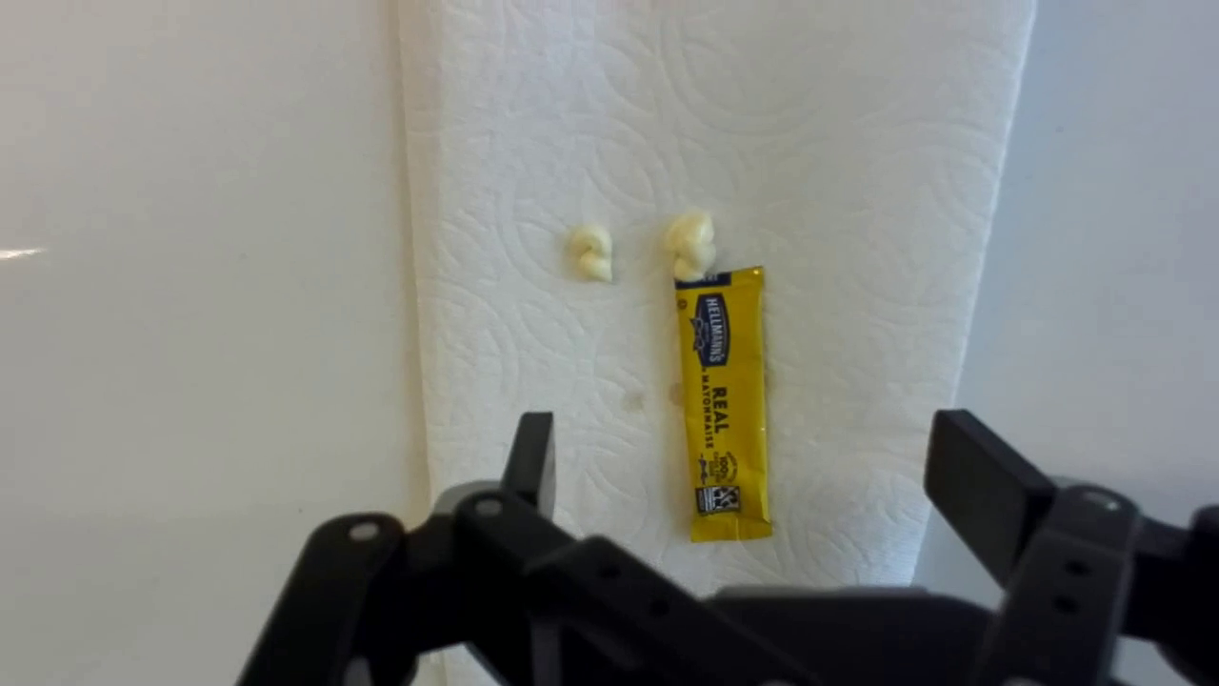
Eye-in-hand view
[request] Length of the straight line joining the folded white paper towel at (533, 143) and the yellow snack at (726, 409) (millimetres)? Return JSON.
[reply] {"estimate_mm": 109}
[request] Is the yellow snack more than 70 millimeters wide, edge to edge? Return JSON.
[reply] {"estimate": false}
